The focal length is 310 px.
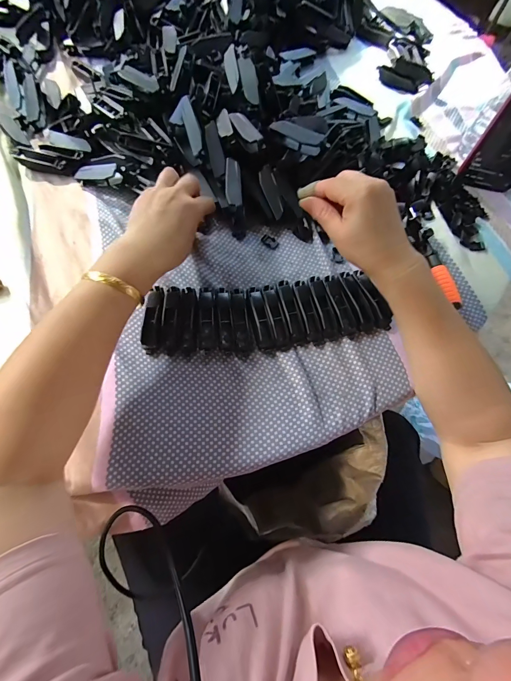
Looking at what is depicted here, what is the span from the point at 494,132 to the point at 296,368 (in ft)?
1.296

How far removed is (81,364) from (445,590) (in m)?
0.324

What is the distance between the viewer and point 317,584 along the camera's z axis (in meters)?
0.275

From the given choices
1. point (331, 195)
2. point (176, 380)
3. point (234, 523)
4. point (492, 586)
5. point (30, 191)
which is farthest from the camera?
point (234, 523)

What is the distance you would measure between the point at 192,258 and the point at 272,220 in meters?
0.113

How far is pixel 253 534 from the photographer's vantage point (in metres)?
0.468

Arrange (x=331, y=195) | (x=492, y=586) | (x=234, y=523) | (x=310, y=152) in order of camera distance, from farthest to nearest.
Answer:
1. (x=234, y=523)
2. (x=310, y=152)
3. (x=331, y=195)
4. (x=492, y=586)

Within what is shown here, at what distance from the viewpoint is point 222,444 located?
0.973 feet

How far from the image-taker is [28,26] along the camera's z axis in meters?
0.497

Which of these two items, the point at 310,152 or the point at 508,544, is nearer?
the point at 508,544

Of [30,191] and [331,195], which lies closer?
[331,195]

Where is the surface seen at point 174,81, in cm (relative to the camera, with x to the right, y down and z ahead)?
(-10.6, -34.0, 40.2)

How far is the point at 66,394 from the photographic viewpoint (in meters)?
0.224

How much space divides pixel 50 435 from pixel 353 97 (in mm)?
586

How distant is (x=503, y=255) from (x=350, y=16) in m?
0.511

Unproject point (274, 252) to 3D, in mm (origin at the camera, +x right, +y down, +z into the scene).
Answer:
(24, -109, 379)

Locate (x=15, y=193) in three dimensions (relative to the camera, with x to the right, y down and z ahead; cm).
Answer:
(-30.1, -18.4, 38.3)

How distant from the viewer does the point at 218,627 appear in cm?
23.2

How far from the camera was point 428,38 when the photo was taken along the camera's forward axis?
0.554m

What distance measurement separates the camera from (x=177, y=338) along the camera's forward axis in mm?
328

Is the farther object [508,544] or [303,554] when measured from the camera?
[303,554]

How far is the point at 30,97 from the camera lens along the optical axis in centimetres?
43.4

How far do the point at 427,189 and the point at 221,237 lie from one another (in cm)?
28.2
